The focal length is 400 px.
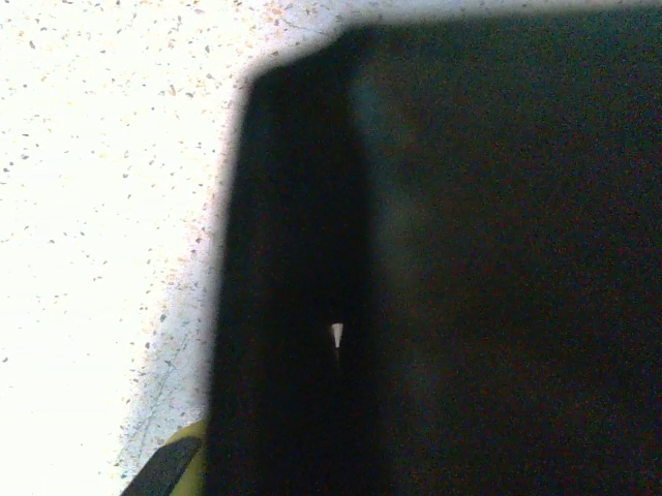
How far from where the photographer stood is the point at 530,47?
0.762 ft

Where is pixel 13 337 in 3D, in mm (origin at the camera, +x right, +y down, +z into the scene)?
(-180, 51, 226)

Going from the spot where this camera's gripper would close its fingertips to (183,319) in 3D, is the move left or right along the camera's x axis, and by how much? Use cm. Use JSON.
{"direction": "left", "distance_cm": 8.6}

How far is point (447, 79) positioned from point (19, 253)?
0.860ft

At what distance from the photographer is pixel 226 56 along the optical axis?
0.214 m

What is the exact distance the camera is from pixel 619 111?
233 mm

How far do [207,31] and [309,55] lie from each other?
0.056 metres

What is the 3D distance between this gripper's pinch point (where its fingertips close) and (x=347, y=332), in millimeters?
143

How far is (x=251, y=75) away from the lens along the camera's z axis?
21.7 cm

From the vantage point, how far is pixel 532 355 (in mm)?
210

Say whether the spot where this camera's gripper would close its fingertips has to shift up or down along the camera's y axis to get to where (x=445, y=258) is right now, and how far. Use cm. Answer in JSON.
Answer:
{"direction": "up", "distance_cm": 2.8}

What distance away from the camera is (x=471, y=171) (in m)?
0.236

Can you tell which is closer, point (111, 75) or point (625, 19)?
point (111, 75)

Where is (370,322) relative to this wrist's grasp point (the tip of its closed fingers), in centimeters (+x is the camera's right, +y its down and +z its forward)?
(2.2, 1.0, 14.1)

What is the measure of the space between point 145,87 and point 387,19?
13.6 centimetres

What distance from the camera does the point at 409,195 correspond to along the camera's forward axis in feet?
0.779

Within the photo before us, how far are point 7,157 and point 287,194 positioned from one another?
0.494 feet

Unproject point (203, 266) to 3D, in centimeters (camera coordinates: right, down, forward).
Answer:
(-7.2, 1.1, 22.7)

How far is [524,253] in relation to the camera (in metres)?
0.231

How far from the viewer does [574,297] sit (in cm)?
21.8

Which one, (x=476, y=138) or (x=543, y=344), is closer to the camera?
(x=543, y=344)

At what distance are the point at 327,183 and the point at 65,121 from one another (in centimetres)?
14.5

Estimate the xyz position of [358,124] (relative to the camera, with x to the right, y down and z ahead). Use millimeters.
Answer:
(16, -73, 239)

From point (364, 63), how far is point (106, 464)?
0.939 feet
